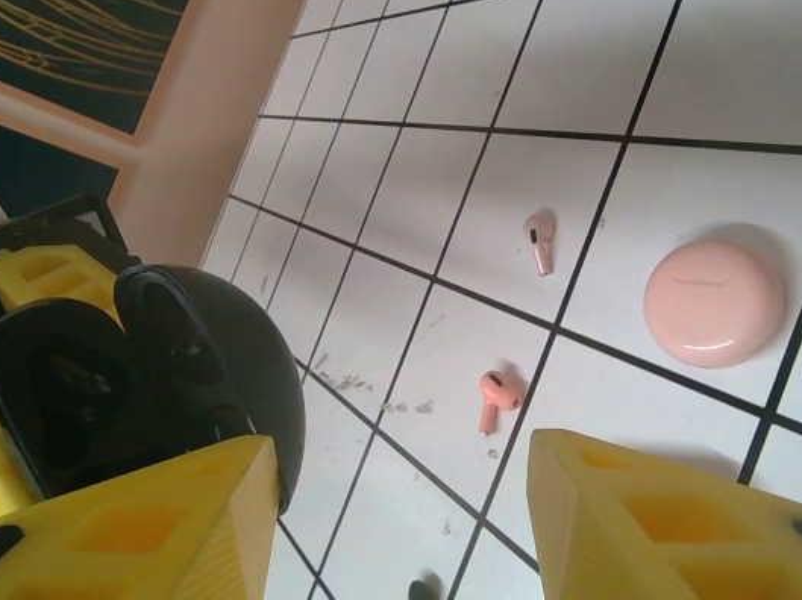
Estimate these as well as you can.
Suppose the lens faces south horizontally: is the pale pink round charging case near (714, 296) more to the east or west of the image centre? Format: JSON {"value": "west"}
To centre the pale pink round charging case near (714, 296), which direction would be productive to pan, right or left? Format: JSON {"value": "right"}
